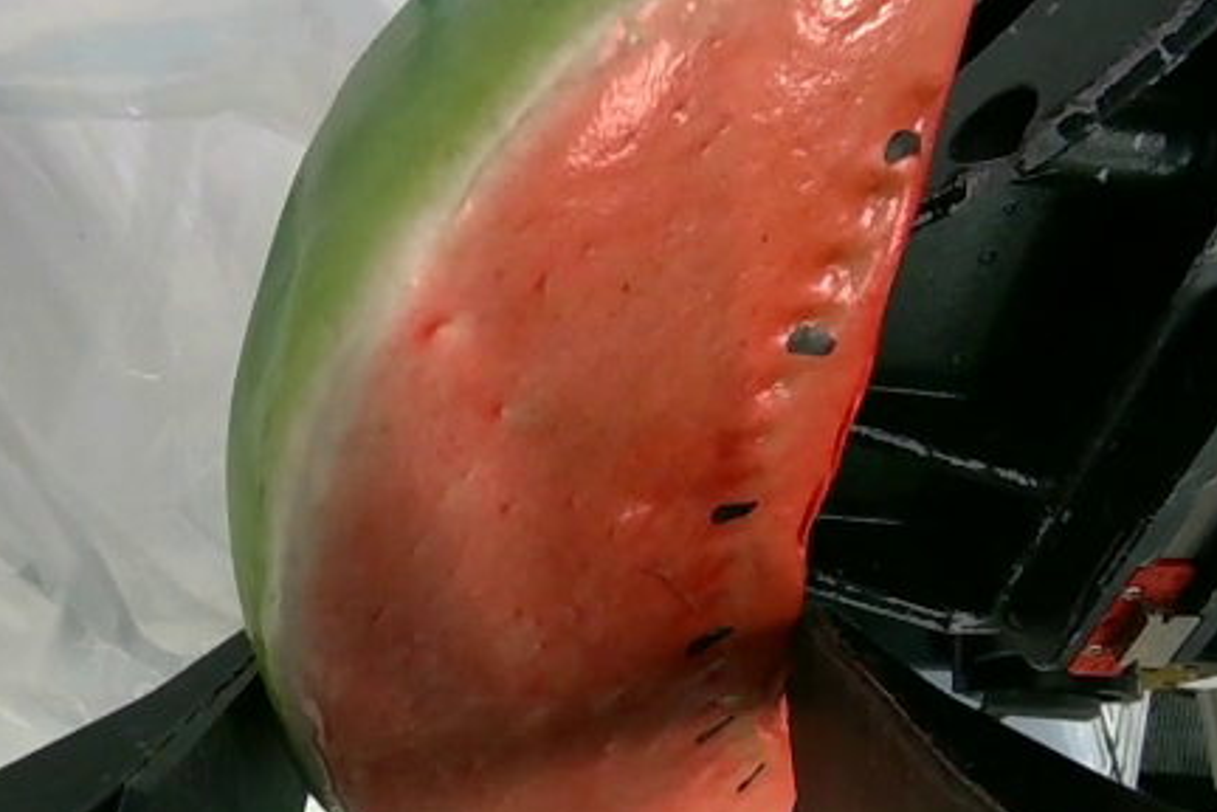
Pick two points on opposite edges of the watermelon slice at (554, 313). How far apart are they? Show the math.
Real size ≈ 5.7 cm
Opposite edges: (273, 249), (866, 385)
Size in the image = sqrt((866 - 273)^2 + (385 - 249)^2) = 608 px
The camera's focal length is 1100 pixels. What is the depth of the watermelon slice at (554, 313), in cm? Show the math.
Distance = focal length * real size / size in the image = 1100 * 5.7 / 608 = 10.3 cm
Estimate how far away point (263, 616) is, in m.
0.107
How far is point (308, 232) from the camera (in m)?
0.093
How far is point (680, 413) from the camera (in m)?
0.102
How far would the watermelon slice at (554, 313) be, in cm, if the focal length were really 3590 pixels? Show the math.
Distance = focal length * real size / size in the image = 3590 * 5.7 / 608 = 33.7 cm
